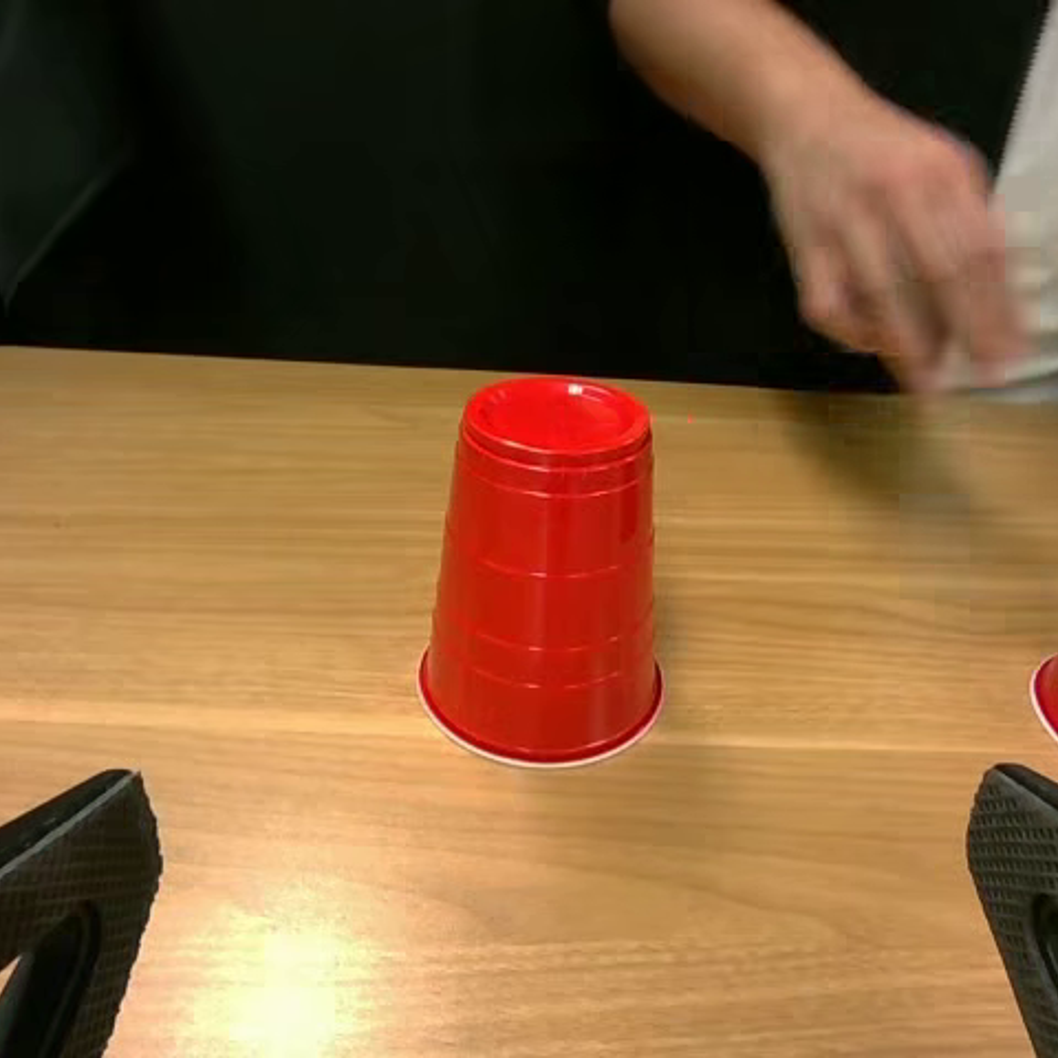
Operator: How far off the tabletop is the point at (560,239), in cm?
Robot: Roughly 7.5 cm
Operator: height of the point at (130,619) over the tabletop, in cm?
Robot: Roughly 0.0 cm
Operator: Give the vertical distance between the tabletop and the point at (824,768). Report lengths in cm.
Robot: Roughly 0.0 cm
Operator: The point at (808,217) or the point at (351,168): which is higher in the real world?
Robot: The point at (808,217)
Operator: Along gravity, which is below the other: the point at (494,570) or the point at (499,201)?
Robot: The point at (494,570)
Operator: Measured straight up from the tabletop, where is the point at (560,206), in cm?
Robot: Roughly 9.9 cm
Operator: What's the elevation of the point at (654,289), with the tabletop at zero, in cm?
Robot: Roughly 4.4 cm
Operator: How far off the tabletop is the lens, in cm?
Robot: Roughly 22.5 cm
